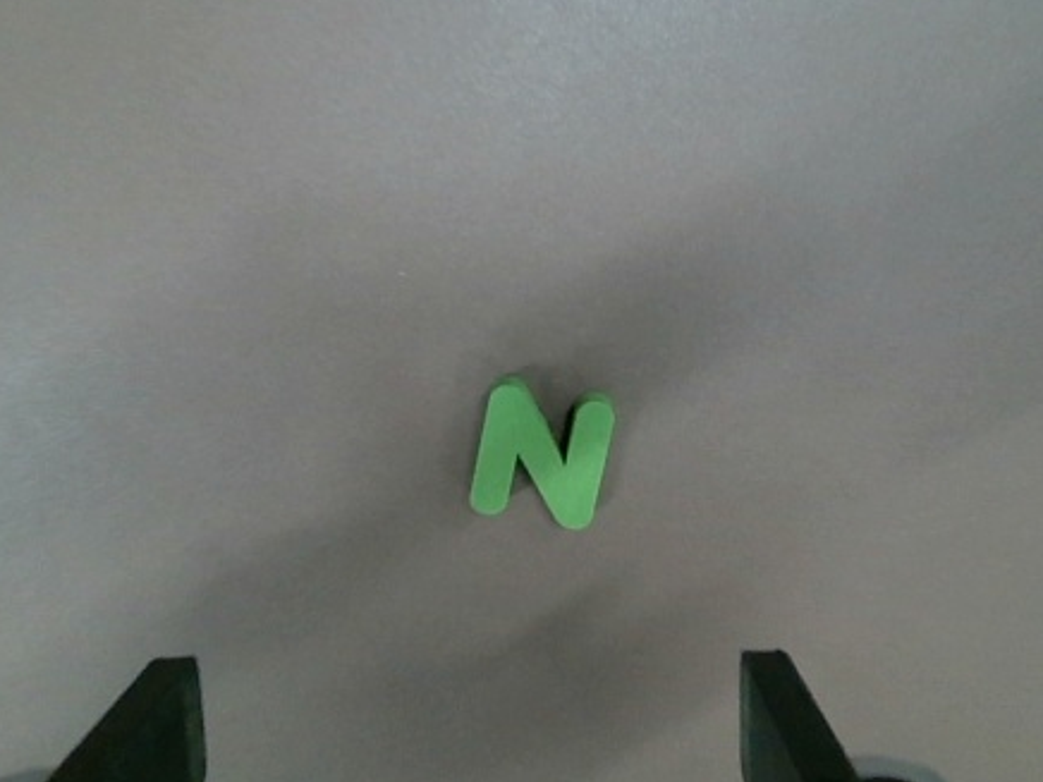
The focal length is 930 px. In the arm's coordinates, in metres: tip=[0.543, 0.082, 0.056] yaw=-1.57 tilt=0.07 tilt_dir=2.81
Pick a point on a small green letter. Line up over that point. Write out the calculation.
Small green letter: at (515, 436)
Going straight down, the gripper lands at: (492, 530)
Error right in the picture ≈ 0.006 m
Error up in the picture ≈ 0.025 m
Picture right, in the arm's axes = (cos(yaw), sin(yaw)) = (cos(-1.57), sin(-1.57)) = (0.001, -1.000)
Picture up, in the arm's axes = (-sin(yaw), cos(yaw)) = (1.000, 0.001)
Move = error right × picture right + error up × picture up = 0.006 × (0.001, -1.000) + 0.025 × (1.000, 0.001) = (0.025, -0.006) m
Target = tip + move = (0.543, 0.082) + (0.025, -0.006) = (0.568, 0.076) m
Distance to move = √(0.025² + (-0.006)²) = 0.026 m
Lined up before the move (within 0.02 m)? 0.026 ≥ 0.02, so no
